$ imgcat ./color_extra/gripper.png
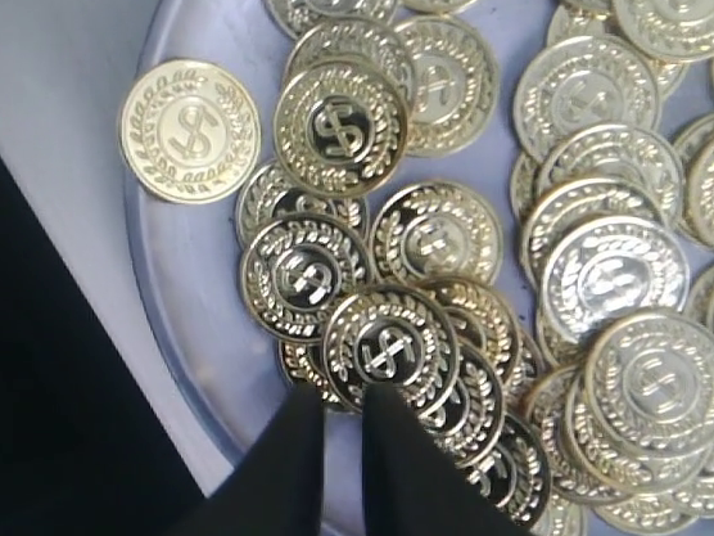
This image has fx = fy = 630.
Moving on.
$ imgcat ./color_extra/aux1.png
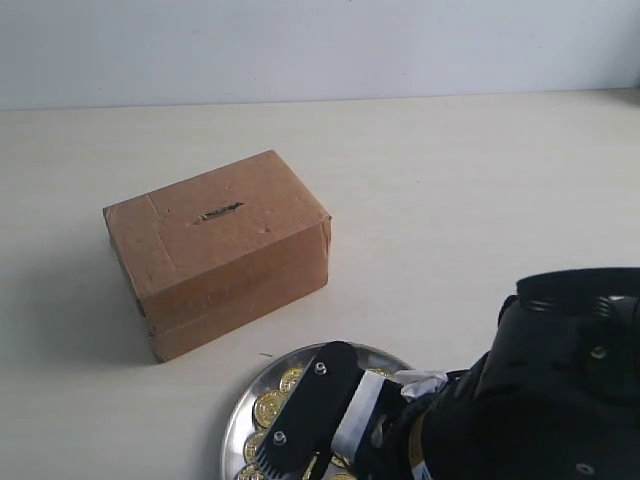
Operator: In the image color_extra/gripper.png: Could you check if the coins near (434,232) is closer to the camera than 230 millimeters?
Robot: yes
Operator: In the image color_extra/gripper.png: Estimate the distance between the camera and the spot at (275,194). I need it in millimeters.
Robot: 156 millimeters
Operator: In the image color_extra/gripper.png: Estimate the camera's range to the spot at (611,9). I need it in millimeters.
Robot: 146 millimeters
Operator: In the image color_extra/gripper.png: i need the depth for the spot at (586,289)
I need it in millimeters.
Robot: 151 millimeters
